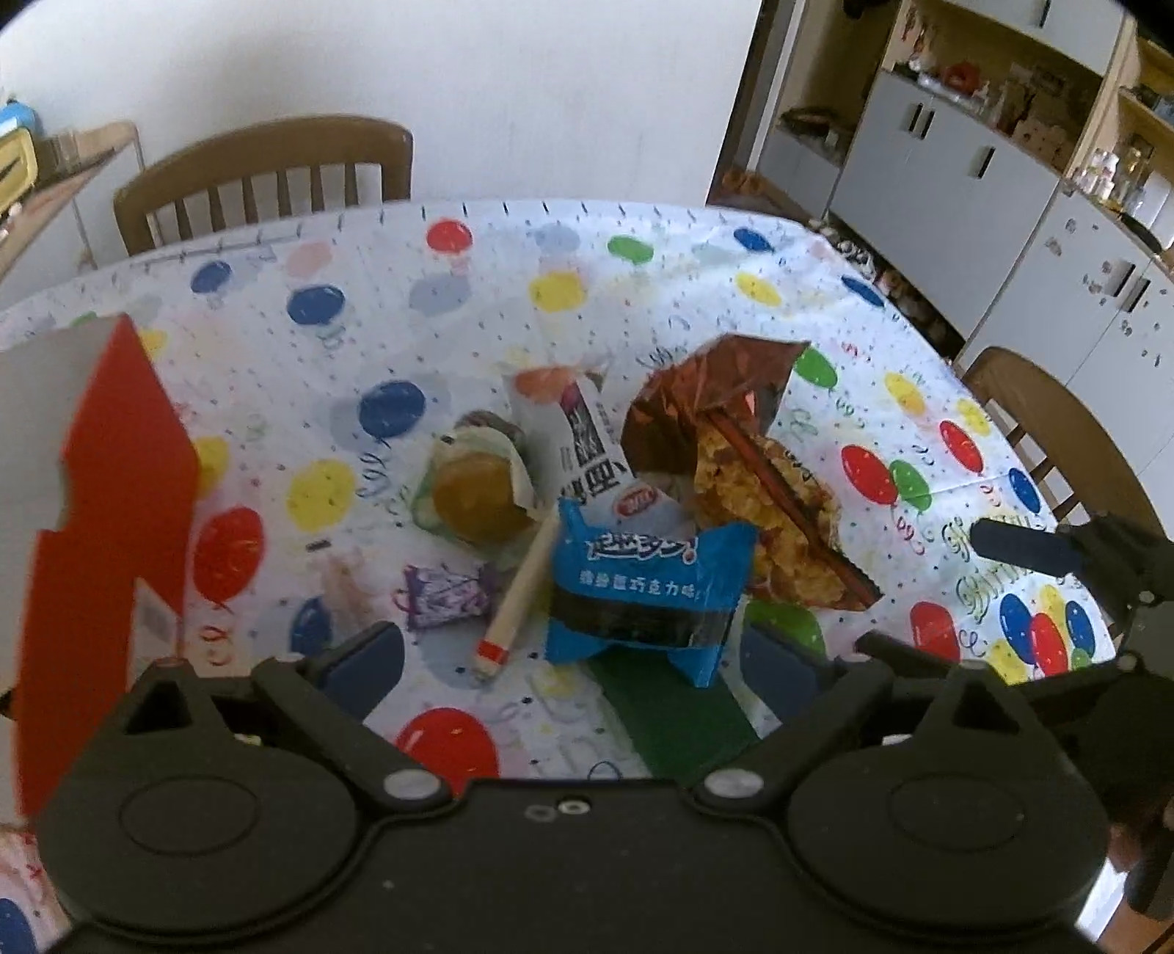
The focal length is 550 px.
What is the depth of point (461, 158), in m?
0.934
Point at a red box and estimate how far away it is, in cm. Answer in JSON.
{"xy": [111, 514], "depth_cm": 15.1}
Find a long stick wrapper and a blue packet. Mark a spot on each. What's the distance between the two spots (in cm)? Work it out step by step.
Long stick wrapper: at (525, 588), depth ≈ 22.1 cm
Blue packet: at (646, 588), depth ≈ 19.5 cm
Gap in the image plane ≈ 4.6 cm
Depth gap = 22.1 - 19.5 = 2.6 cm
Straight-line distance = sqrt(gap in the image plane^2 + depth gap^2) = sqrt(4.6^2 + 2.6^2) = 5.3 cm
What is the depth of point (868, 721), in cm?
7.3
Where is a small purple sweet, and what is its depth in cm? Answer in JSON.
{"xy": [445, 599], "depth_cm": 22.5}
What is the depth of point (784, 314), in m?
0.408
